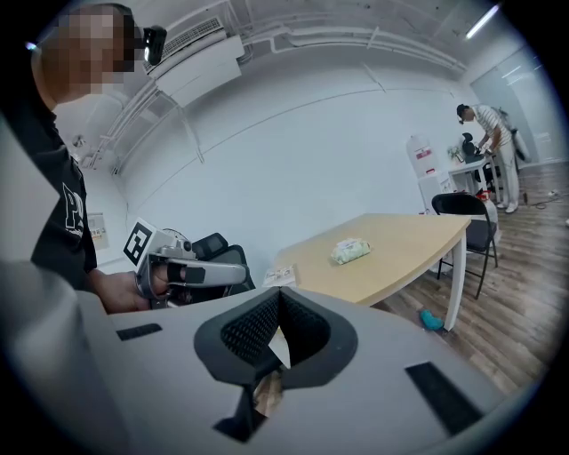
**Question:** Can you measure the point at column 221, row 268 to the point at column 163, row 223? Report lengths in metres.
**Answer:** Around 2.13 m.

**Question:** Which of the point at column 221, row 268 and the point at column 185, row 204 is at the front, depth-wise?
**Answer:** The point at column 221, row 268.

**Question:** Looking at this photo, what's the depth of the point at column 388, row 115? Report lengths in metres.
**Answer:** Around 1.22 m.

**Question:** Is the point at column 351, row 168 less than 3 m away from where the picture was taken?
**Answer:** Yes.

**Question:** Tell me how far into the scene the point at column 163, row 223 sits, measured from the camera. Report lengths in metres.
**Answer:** Around 1.53 m.

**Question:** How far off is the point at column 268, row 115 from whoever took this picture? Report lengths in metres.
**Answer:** Around 1.33 m.

